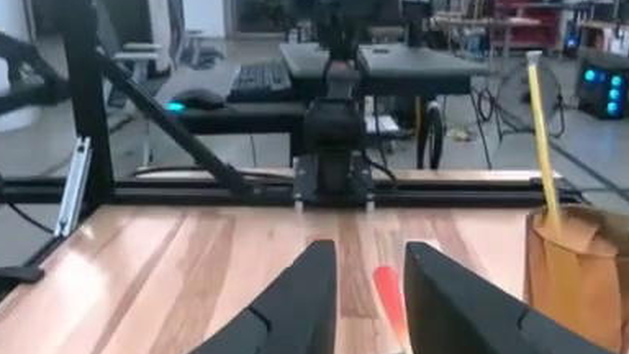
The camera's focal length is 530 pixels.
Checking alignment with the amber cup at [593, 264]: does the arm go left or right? right
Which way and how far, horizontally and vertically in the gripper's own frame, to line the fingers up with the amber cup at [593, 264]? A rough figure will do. right 6 in; down 5 in
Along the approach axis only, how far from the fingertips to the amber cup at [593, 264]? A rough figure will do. 8 in
